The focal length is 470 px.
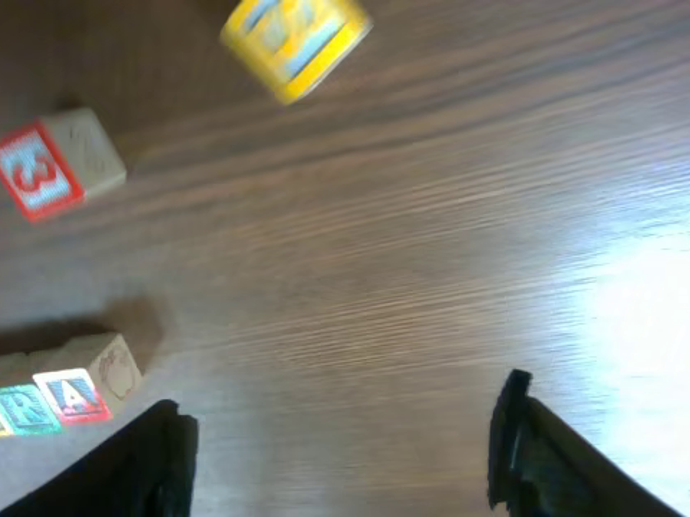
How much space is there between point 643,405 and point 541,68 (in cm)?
15.6

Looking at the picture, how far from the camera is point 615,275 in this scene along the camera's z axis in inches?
7.49

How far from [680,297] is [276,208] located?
165mm

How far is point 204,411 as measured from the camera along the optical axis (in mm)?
243

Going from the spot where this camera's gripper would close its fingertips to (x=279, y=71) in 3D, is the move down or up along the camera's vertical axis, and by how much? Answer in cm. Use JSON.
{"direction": "up", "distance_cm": 9.2}

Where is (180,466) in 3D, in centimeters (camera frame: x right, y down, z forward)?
(-3.1, 4.0, 8.7)

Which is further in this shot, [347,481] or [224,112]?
[347,481]

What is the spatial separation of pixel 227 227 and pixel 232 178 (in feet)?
0.072

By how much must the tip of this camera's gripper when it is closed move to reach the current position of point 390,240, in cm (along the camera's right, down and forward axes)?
(2.4, -4.2, 9.8)

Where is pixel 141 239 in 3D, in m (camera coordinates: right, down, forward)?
(-0.091, -0.009, 0.203)

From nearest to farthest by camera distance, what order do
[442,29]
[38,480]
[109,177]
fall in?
[442,29]
[109,177]
[38,480]

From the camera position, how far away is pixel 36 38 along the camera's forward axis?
17.1cm

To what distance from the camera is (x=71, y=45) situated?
0.171 m

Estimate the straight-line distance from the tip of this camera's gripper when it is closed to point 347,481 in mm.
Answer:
182

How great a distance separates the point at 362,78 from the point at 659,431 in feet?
0.673

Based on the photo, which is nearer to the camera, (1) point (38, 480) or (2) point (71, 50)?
(2) point (71, 50)

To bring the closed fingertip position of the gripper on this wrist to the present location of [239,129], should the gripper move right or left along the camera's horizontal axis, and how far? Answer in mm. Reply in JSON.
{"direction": "left", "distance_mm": 35}

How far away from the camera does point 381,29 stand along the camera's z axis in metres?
0.160

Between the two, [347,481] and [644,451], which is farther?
[347,481]

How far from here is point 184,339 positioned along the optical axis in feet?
0.736

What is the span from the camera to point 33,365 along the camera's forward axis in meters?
0.222

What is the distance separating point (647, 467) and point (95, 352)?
26.7 cm

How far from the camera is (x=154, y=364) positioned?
0.233 m

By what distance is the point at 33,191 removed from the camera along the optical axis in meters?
0.165

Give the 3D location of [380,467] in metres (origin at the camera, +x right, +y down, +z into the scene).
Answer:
(0.018, 0.110, 0.247)

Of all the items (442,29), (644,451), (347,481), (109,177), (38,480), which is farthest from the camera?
(38,480)

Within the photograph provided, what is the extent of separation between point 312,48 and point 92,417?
0.191 m
